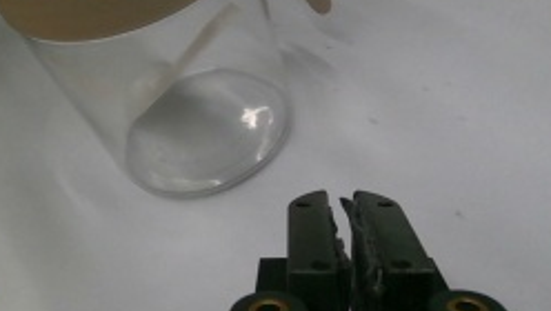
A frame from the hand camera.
- distance from camera to pixel column 312, row 136: 19.8cm
- Euclidean distance pixel column 243, row 227 to pixel column 272, row 212: 1.2cm
- pixel column 309, row 58 distance from lens: 22.9cm
- closer one (pixel column 107, row 123, pixel column 63, row 18): pixel column 63, row 18
- depth at pixel column 243, row 227: 17.6cm
- measured depth of pixel column 465, row 129: 18.4cm
- pixel column 309, row 58–pixel column 107, row 123 distance: 9.9cm
